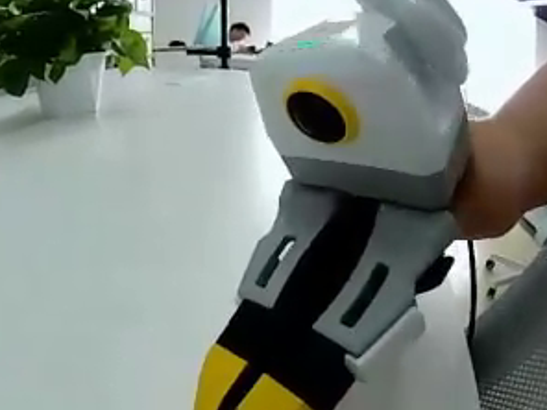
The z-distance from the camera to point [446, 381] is 193 mm.
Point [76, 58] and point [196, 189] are 428 mm apart.
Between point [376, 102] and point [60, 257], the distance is 231 mm.
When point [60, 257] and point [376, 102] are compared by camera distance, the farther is point [60, 257].
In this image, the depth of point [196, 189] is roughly 381 mm.
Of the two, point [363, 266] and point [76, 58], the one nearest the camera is point [363, 266].
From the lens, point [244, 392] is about 136 mm away.
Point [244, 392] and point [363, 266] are 65 mm apart.
